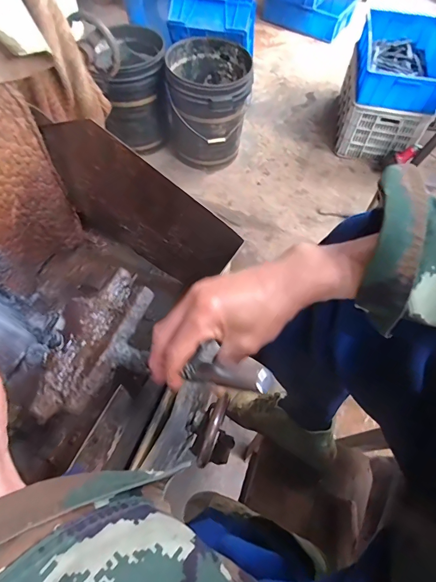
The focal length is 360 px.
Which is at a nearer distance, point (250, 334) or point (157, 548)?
point (157, 548)

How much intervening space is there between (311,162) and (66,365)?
1.820 metres

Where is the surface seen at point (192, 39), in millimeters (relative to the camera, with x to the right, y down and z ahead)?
(-112, -1119, 1620)

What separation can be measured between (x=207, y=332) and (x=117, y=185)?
29.8 centimetres

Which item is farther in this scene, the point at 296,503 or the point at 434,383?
the point at 296,503

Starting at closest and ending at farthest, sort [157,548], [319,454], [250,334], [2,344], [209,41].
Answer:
[157,548], [250,334], [2,344], [319,454], [209,41]

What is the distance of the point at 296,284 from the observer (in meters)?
0.299

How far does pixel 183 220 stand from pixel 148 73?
1.403 m

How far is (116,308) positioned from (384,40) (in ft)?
7.151

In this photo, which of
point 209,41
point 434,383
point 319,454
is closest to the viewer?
point 434,383

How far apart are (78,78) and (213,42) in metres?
1.330

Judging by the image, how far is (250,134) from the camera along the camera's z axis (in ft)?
6.475

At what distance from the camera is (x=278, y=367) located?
0.603 metres

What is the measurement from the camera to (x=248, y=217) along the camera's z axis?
5.307 ft

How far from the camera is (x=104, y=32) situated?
0.691 metres

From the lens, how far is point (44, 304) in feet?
1.938

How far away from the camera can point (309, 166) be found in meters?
1.887

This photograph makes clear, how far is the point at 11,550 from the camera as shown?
0.172 meters

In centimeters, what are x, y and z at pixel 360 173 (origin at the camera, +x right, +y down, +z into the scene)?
(72.8, -60.1, 185.9)

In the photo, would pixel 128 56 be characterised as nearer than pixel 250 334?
No

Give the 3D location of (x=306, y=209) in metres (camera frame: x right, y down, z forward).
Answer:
(0.420, -0.387, 1.718)

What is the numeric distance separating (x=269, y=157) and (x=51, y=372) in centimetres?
178.3

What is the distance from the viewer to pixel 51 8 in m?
0.482
